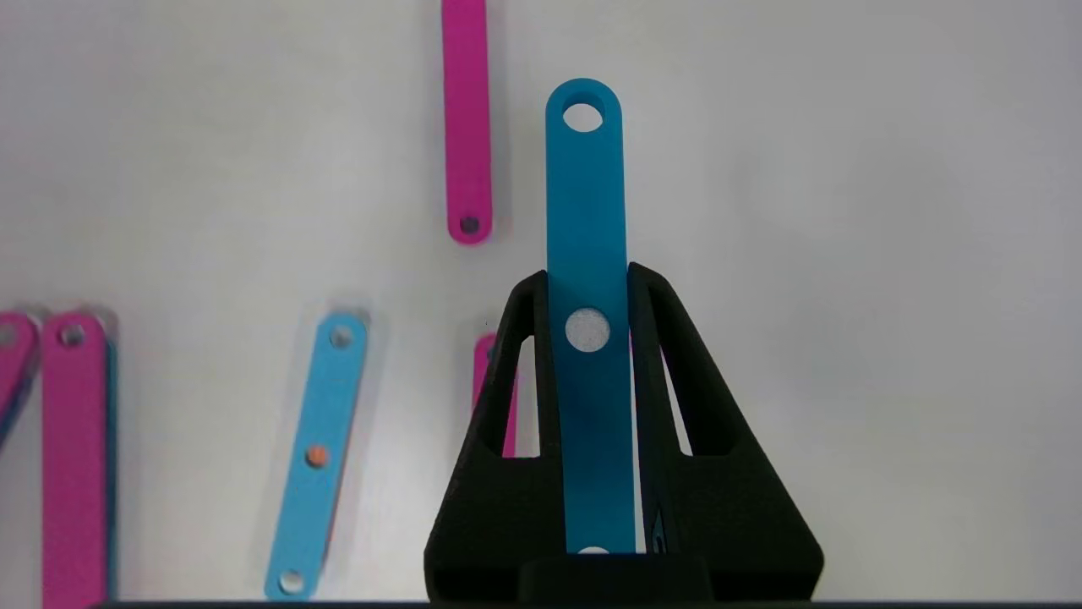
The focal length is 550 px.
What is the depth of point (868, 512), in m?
0.283
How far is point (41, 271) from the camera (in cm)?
22.1
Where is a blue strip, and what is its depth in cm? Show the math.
Position in the image: (309, 500)
Edges: (292, 453), (343, 463)
Apparent size = √((343 − 292)² + (463 − 453)²) = 52 px
Physical size ≈ 2.1 cm
Distance from the camera = focal length × physical size / apparent size = 550 × 2.1 / 52 = 22.2 cm
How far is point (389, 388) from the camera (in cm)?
24.4
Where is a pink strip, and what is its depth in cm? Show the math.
Position in the image: (463, 227)
Edges: (445, 122), (488, 121)
Apparent size = √((488 − 445)² + (122 − 121)²) = 43 px
Physical size ≈ 1.9 cm
Distance from the camera = focal length × physical size / apparent size = 550 × 1.9 / 43 = 24.3 cm
